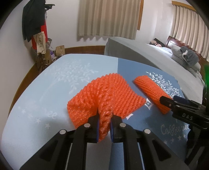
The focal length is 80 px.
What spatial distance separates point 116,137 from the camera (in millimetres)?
62

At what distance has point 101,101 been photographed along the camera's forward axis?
0.106 metres

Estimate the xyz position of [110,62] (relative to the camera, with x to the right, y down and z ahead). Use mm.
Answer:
(23, -100, 293)

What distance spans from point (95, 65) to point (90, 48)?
1791 mm

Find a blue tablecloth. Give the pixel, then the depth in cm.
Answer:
(39, 91), 16.0 cm

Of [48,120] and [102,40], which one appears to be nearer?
[48,120]

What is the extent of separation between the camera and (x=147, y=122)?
13.4 cm

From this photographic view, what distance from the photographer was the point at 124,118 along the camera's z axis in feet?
0.456

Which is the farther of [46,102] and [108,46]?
[108,46]

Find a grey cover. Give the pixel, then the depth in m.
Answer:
[143,52], 0.735 m

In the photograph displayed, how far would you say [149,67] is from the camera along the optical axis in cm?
31.3

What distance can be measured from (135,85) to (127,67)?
0.097 m

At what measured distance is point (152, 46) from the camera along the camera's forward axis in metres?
1.364

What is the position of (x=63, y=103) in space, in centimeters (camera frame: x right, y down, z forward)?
(-8.4, 3.0, 14.9)

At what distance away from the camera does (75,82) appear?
0.655ft

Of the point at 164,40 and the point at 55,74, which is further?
the point at 164,40

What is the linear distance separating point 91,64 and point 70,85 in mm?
122

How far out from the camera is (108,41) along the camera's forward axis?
1.344m

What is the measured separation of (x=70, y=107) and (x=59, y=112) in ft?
0.118
